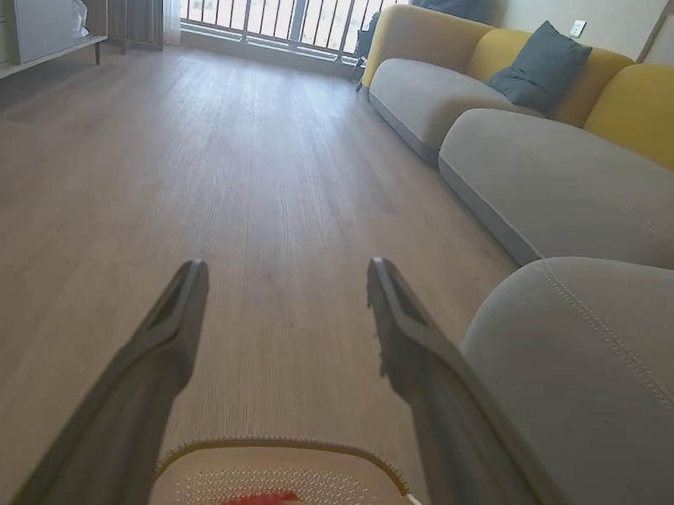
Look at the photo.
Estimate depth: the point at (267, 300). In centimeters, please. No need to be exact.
90 centimeters
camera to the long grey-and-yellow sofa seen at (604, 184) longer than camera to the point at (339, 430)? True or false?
true
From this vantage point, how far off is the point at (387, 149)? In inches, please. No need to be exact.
77 inches
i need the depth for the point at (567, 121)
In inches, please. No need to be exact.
69 inches
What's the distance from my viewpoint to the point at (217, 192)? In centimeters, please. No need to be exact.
124 centimeters
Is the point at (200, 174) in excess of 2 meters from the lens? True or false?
false
